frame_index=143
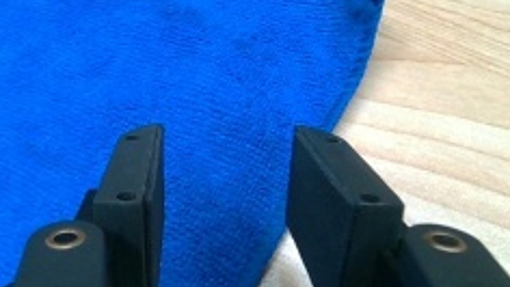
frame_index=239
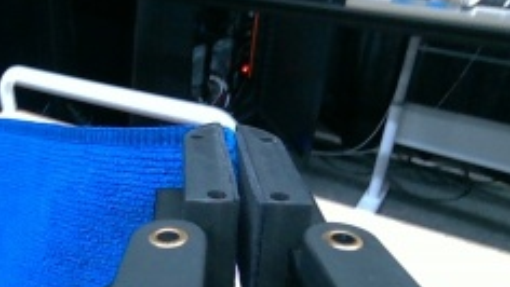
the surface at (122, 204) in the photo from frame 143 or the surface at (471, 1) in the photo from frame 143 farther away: surface at (471, 1) in the photo from frame 143
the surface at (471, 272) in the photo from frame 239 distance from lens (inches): 17.8
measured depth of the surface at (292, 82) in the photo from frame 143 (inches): 6.2
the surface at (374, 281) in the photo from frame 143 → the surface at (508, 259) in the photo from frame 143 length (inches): 2.5
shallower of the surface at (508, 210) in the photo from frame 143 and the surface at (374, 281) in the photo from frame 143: surface at (374, 281) in the photo from frame 143
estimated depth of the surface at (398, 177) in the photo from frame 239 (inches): 77.8
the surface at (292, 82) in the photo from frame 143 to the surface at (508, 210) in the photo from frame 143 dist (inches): 2.8
